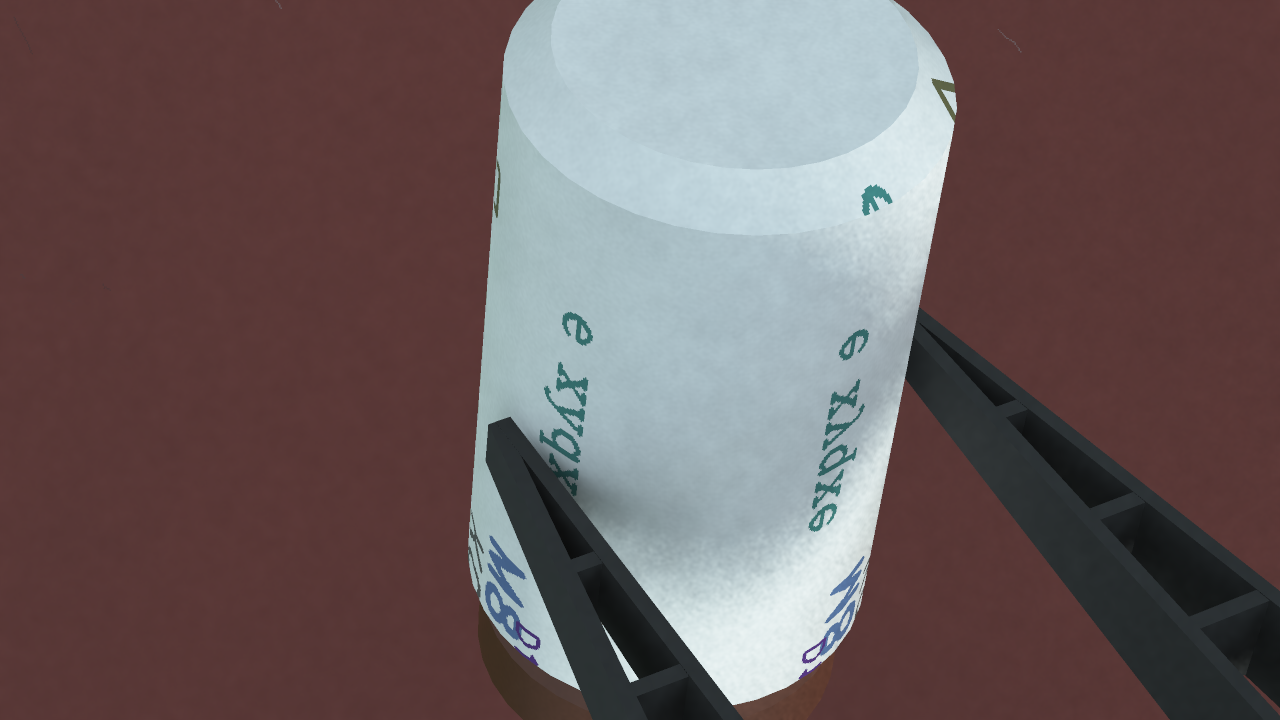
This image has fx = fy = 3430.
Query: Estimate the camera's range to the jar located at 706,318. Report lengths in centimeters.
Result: approximately 45.2 cm
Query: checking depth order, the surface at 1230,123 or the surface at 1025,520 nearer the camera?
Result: the surface at 1025,520
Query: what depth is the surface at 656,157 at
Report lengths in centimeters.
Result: approximately 44.2 cm
